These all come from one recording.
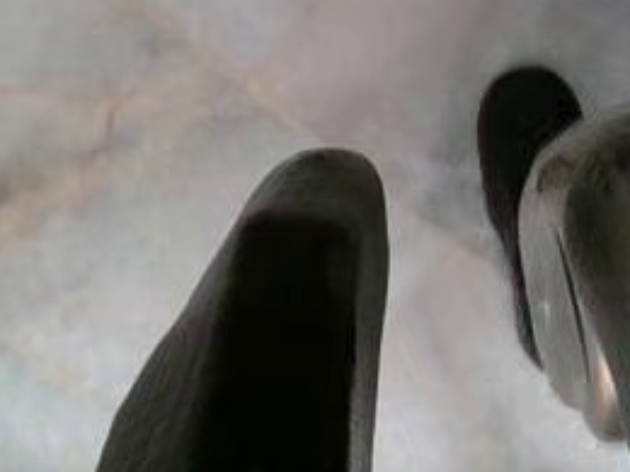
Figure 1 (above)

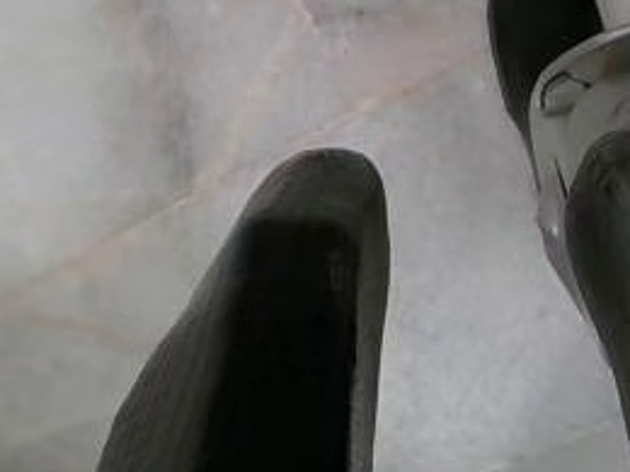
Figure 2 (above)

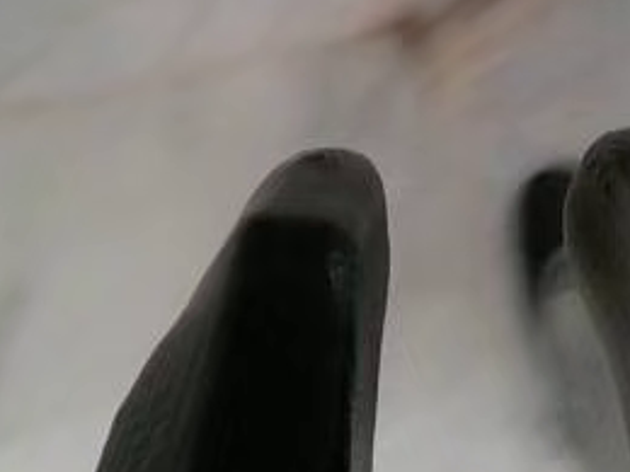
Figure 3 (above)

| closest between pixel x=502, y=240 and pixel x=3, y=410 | pixel x=502, y=240 |
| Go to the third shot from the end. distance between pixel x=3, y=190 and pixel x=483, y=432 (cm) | 36.5 |
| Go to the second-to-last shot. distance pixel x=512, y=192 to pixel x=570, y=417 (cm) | 16.2 |
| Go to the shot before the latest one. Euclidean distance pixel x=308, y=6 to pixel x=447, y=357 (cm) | 25.5 |
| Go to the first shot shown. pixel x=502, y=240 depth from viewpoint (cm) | 65.2 |
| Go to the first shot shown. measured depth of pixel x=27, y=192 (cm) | 69.3 |
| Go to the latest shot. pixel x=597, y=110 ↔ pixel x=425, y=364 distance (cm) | 20.8 |
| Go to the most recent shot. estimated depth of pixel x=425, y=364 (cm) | 68.0 |
